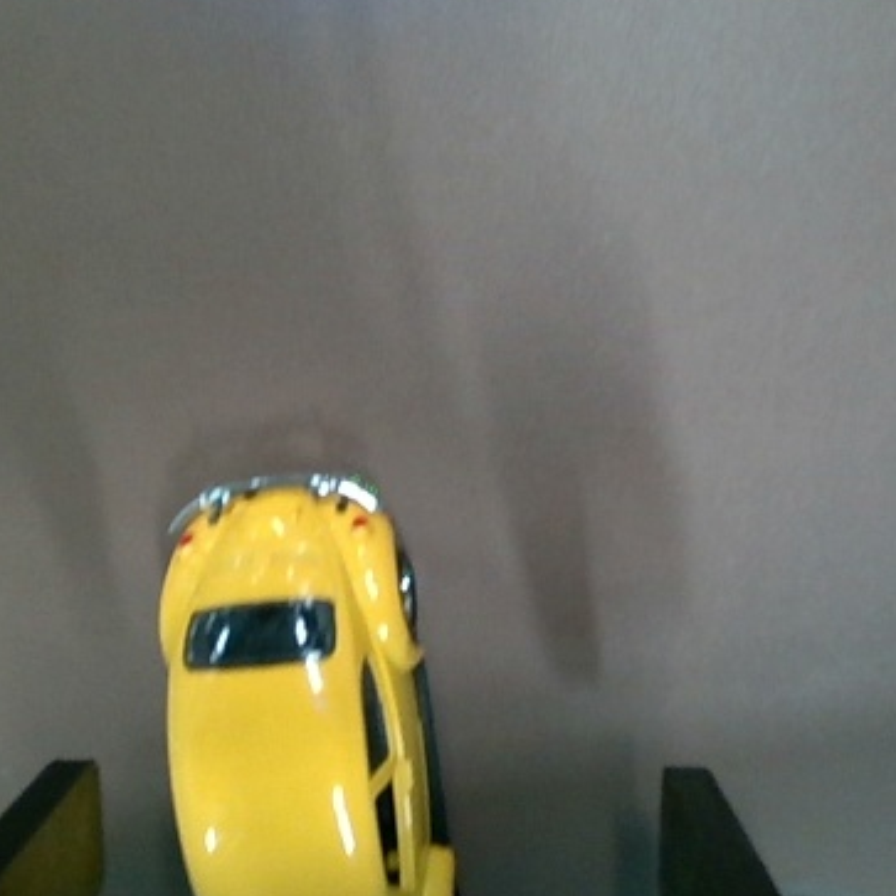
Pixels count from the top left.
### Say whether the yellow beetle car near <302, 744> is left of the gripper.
Yes

